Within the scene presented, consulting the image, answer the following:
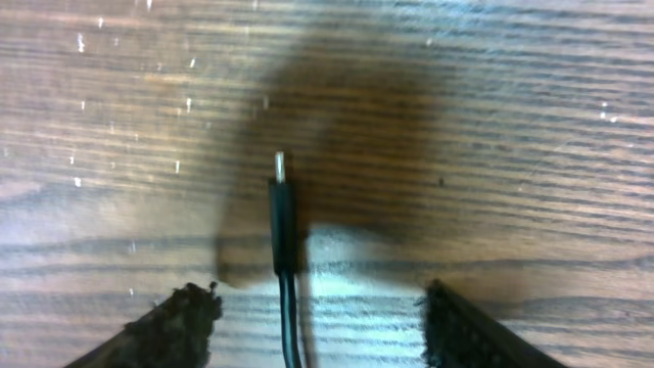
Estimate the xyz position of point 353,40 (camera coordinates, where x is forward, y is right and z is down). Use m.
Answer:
(0.080, 0.007, -0.034)

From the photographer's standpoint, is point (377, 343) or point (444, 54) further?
point (377, 343)

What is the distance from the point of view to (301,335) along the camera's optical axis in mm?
109

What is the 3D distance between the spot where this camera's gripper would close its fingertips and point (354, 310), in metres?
0.01

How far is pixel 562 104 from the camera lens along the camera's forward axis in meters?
0.08

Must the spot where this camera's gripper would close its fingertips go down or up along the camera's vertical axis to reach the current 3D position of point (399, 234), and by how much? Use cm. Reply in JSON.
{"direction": "up", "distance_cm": 2.0}

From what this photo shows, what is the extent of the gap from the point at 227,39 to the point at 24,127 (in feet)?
0.24

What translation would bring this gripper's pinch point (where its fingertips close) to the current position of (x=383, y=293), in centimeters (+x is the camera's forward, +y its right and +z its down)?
(0.4, 1.8, -0.2)

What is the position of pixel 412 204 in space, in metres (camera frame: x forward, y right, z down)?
(0.090, 0.024, 0.006)

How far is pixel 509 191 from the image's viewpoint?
84 millimetres

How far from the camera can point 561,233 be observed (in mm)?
85

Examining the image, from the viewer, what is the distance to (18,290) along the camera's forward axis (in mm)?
126

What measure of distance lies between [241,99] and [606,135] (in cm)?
9.0

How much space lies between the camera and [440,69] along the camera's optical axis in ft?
0.26

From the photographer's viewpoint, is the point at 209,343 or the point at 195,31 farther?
the point at 209,343

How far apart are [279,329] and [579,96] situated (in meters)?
0.11

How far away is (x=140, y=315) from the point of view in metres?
0.12

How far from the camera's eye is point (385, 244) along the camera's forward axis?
0.310 ft

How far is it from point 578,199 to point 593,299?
3.0cm

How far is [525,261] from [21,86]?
0.15 metres

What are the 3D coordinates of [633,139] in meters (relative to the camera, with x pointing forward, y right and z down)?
(0.076, 0.072, -0.010)

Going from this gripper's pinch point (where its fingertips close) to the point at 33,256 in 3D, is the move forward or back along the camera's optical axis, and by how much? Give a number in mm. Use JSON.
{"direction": "forward", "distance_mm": 24}

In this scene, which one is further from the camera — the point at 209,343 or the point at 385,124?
the point at 209,343

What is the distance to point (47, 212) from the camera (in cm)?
11.2
